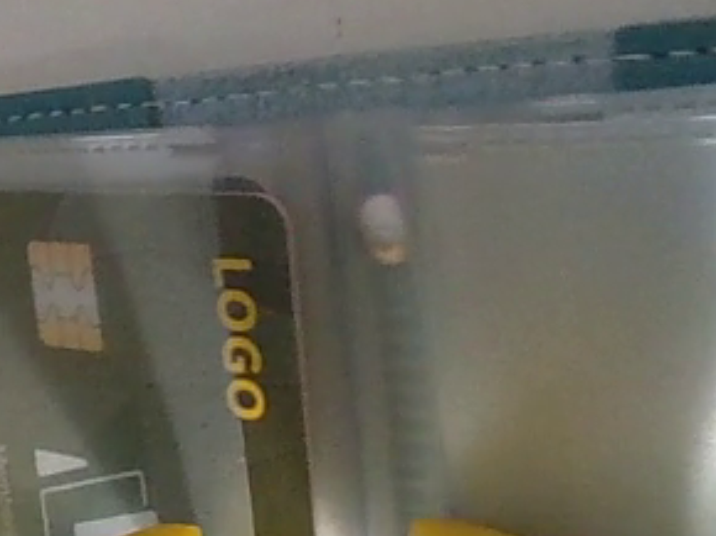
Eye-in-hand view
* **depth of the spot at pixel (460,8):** 8.3 cm
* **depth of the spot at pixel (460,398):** 8.7 cm
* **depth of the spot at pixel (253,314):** 8.9 cm
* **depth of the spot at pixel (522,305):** 8.3 cm
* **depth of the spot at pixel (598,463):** 8.4 cm
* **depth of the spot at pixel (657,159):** 7.5 cm
